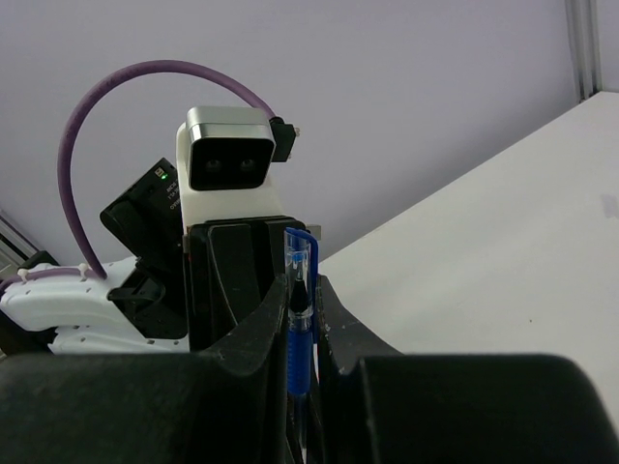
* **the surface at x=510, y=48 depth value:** 0.67 m.
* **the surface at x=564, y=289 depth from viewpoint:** 0.43 m.
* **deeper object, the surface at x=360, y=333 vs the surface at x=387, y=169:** The surface at x=387, y=169.
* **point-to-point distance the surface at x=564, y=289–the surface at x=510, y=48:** 0.47 m.
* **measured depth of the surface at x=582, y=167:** 0.56 m.
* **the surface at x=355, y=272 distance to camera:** 0.63 m.
